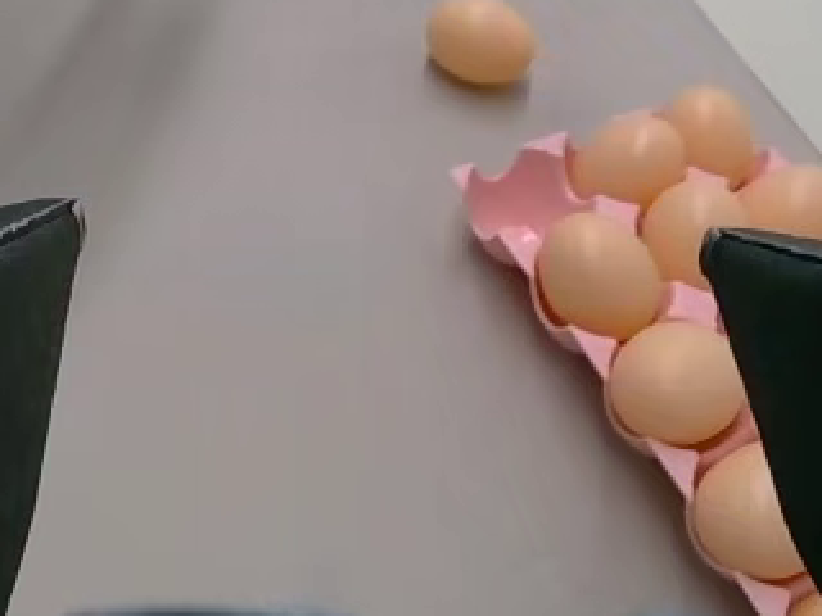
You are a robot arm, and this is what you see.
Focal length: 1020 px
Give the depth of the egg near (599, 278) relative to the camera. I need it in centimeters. Approx. 34.5 centimeters
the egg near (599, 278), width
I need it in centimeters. Approx. 4.4 centimeters
